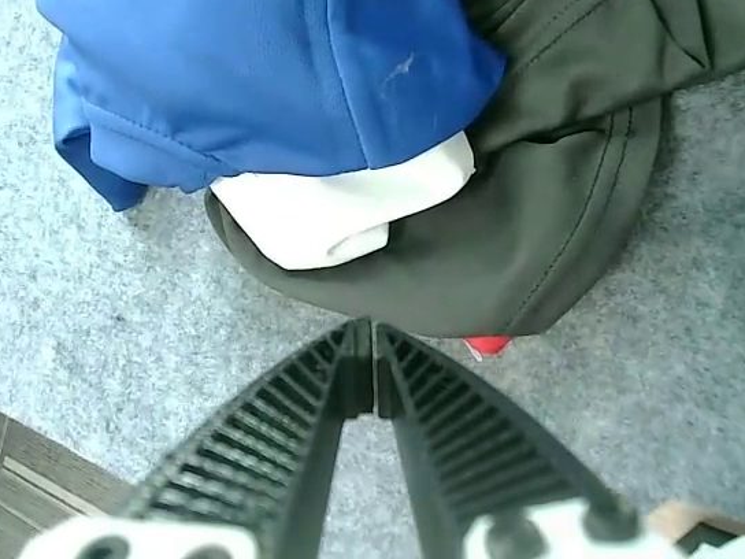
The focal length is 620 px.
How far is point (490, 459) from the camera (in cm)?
8.9
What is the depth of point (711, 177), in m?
0.223
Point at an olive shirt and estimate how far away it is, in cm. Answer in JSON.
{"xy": [574, 133], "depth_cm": 22.3}
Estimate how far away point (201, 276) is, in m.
0.308
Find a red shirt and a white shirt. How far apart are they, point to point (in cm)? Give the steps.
Red shirt: pixel (486, 348), depth ≈ 23.0 cm
White shirt: pixel (329, 213), depth ≈ 21.5 cm
Gap across the image ≈ 7.6 cm
Depth gap = 23.0 − 21.5 = 1.5 cm
Straight-line distance = √(gap across the image² + depth gap²) = √(7.6² + 1.5²) = 7.7 cm
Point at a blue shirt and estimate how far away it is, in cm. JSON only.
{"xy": [258, 23], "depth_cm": 17.3}
